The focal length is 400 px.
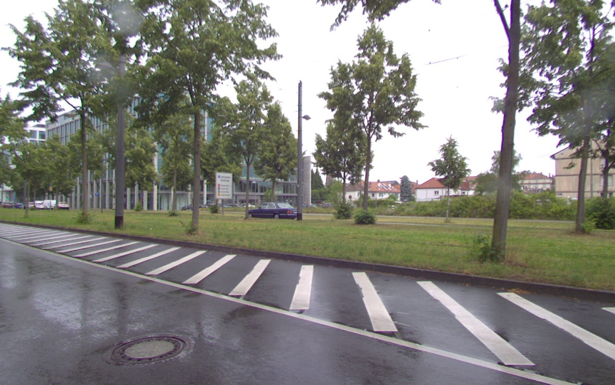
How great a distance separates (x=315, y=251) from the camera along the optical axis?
10.1 meters

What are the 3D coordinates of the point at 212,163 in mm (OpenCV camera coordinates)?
(-11939, -3541, 50098)

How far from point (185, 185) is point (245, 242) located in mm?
48158

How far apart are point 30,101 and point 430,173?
2659cm

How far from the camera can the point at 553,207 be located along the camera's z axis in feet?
117

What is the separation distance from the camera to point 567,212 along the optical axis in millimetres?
34924

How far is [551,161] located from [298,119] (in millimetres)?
62088

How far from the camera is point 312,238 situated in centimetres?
1431

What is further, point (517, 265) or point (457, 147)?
point (457, 147)

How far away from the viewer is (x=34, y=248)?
1280 centimetres

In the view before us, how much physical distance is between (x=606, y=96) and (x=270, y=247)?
596 inches

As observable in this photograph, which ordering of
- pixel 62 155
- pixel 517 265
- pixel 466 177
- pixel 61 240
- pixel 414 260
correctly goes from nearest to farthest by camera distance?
pixel 517 265
pixel 414 260
pixel 61 240
pixel 466 177
pixel 62 155

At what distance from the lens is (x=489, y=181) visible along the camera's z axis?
77.9 meters

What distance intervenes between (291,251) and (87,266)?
49.3 ft

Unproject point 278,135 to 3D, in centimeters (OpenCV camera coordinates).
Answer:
(-220, -414, 3031)

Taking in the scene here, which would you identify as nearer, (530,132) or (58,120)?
(530,132)

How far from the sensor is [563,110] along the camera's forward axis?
59.7 feet

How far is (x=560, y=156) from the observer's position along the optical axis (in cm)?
6961

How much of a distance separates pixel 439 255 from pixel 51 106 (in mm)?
20414

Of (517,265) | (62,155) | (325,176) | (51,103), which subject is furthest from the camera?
(62,155)

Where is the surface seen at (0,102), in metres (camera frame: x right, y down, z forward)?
(-26.34, -7.56, 33.95)

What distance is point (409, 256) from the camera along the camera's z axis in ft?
30.1

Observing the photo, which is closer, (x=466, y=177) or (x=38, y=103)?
(x=38, y=103)
